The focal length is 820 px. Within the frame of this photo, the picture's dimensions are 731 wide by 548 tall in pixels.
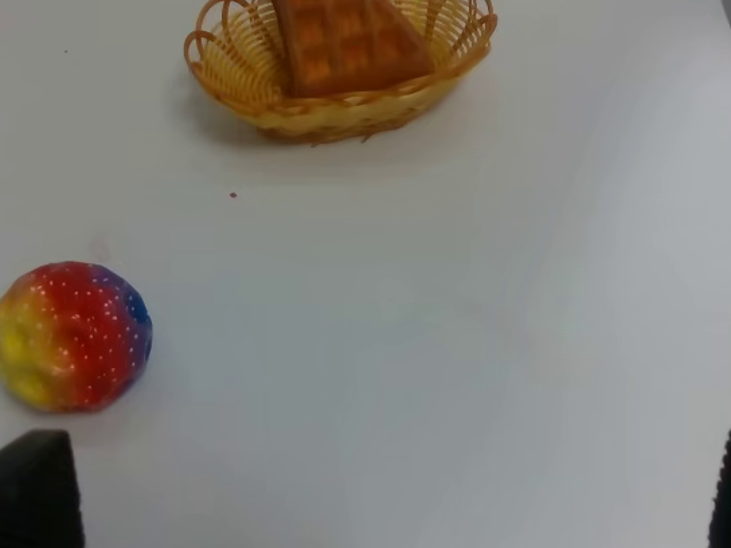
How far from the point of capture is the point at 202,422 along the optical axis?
36.8cm

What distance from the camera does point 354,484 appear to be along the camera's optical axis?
0.349 m

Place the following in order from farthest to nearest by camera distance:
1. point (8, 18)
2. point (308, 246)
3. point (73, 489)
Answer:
point (8, 18), point (308, 246), point (73, 489)

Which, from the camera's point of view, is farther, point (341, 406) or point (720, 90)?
point (720, 90)

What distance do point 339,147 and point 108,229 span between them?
0.136m

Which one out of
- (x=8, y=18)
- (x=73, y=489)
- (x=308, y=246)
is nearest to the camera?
(x=73, y=489)

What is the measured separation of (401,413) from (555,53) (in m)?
0.281

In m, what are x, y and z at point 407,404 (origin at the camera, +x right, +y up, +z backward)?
(0.019, -0.060, -0.372)

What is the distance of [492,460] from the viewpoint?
0.355 m

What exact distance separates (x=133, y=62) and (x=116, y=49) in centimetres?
1.8

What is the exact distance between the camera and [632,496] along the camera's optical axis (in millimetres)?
345

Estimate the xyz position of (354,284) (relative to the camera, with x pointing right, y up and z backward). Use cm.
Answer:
(-0.6, -0.5, -41.5)

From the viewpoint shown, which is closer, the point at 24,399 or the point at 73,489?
the point at 73,489

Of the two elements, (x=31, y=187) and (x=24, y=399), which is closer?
(x=24, y=399)

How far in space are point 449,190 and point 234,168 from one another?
12.2cm

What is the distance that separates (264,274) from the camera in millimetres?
419

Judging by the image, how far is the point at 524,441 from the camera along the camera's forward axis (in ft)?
1.183

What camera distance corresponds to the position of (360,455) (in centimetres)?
35.7

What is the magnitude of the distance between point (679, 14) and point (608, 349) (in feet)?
0.933

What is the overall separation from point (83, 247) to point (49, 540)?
1.121ft

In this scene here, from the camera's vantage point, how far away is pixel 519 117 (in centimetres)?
49.1

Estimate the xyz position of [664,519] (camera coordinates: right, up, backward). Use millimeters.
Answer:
(124, -102, -339)

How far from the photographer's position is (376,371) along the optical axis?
1.257 ft
